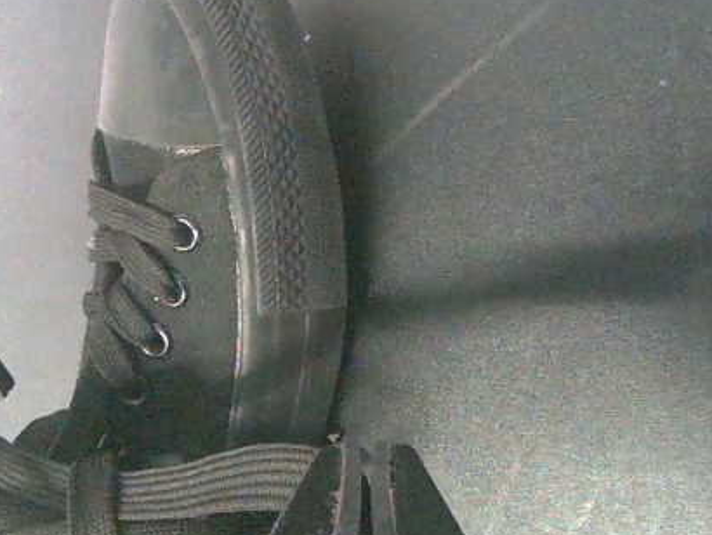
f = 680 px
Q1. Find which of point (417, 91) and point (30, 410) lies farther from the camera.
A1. point (30, 410)

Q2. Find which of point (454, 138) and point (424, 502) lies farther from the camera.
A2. point (454, 138)

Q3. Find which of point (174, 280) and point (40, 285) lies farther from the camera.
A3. point (40, 285)

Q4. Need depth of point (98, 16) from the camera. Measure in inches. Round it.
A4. 12 inches

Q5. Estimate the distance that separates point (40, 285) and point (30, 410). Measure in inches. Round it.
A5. 3 inches

